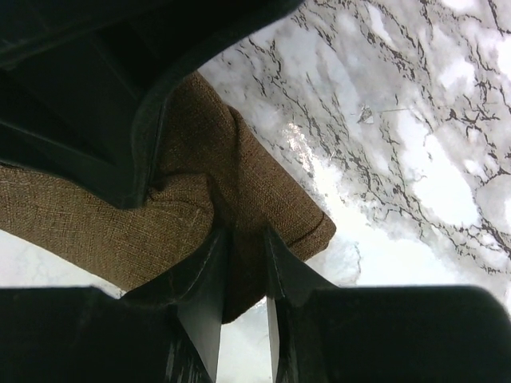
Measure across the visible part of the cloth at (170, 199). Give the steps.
True size ~ 9.7 cm
Edge pixels: (88, 271), (250, 132)
Apparent size = sqrt((250 - 88)**2 + (271 - 132)**2) = 213 px
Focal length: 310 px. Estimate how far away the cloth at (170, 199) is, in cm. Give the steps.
Distance from the camera = focal length * true size / apparent size = 310 * 9.7 / 213 = 14.1 cm
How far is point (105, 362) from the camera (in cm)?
4.1
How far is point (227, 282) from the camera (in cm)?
14.3
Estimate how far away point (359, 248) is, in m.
0.165
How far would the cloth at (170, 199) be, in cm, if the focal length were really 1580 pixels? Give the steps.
Distance from the camera = focal length * true size / apparent size = 1580 * 9.7 / 213 = 72.0 cm
